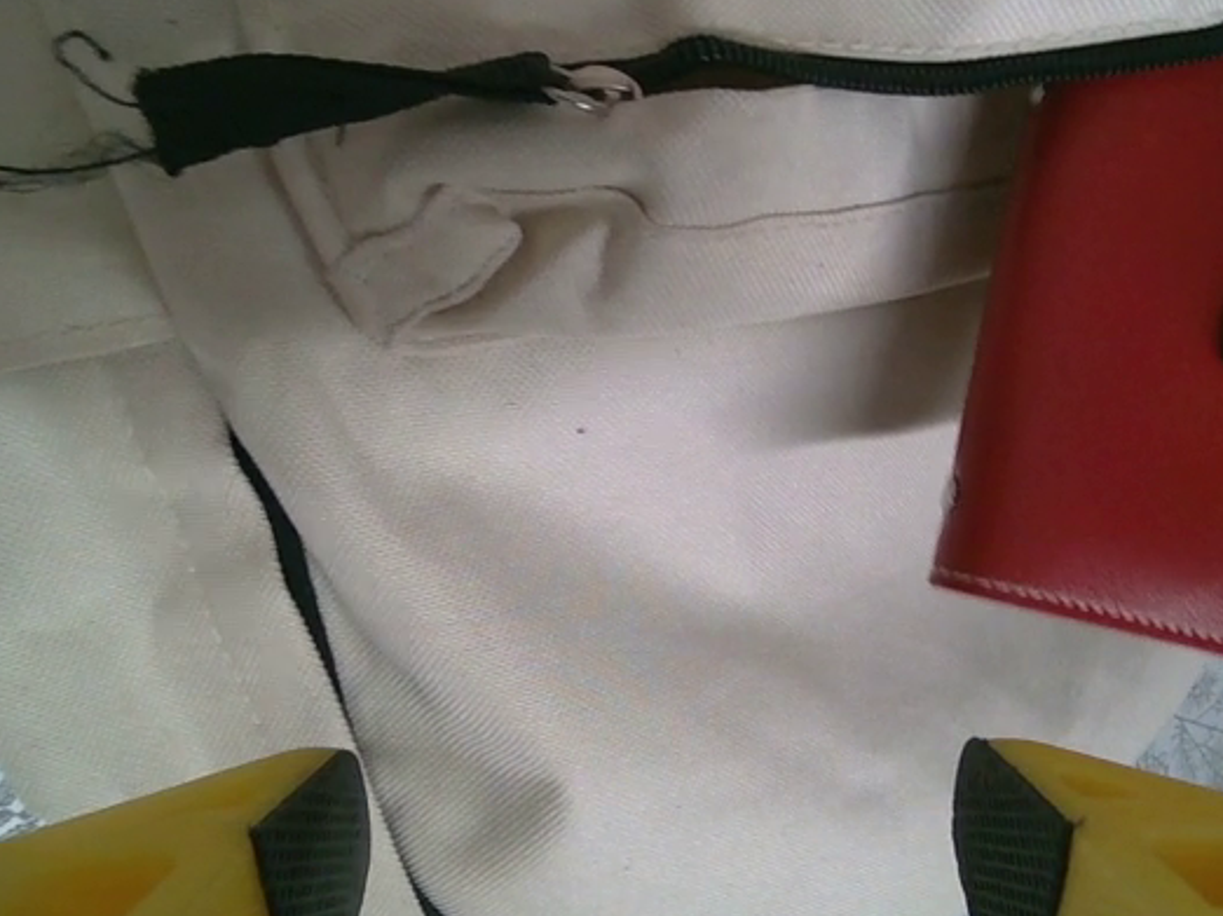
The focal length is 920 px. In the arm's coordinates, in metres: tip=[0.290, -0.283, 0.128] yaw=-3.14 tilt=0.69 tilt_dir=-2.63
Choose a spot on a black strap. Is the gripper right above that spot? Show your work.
Black strap: pixel (287, 99)
Where the gripper would land: (433, 631)
Error right in the picture ≈ -0.020 m
Error up in the picture ≈ 0.075 m
Picture right, in the arm's axes = (cos(yaw), sin(yaw)) = (cos(-3.14), sin(-3.14)) = (-1.000, -0.002)
Picture up, in the arm's axes = (-sin(yaw), cos(yaw)) = (0.002, -1.000)
Move = error right × picture right + error up × picture up = -0.020 × (-1.000, -0.002) + 0.075 × (0.002, -1.000) = (0.020, -0.075) m
New position = tip + move = (0.290, -0.283) + (0.020, -0.075) = (0.310, -0.358) m
Length of the move = √(0.020² + (-0.075)²) = 0.078 m
Lined up (within 0.02 m)? 0.078 ≥ 0.02, so no
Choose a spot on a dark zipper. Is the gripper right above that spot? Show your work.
Dark zipper: pixel (947, 73)
Where the gripper would land: (433, 631)
Error right in the picture ≈ 0.069 m
Error up in the picture ≈ 0.084 m
Picture right, in the arm's axes = (cos(yaw), sin(yaw)) = (cos(-3.14), sin(-3.14)) = (-1.000, -0.002)
Picture up, in the arm's axes = (-sin(yaw), cos(yaw)) = (0.002, -1.000)
Move = error right × picture right + error up × picture up = 0.069 × (-1.000, -0.002) + 0.084 × (0.002, -1.000) = (-0.069, -0.084) m
New position = tip + move = (0.290, -0.283) + (-0.069, -0.084) = (0.221, -0.367) m
Length of the move = √((-0.069)² + (-0.084)²) = 0.109 m
Lined up (within 0.02 m)? 0.109 ≥ 0.02, so no
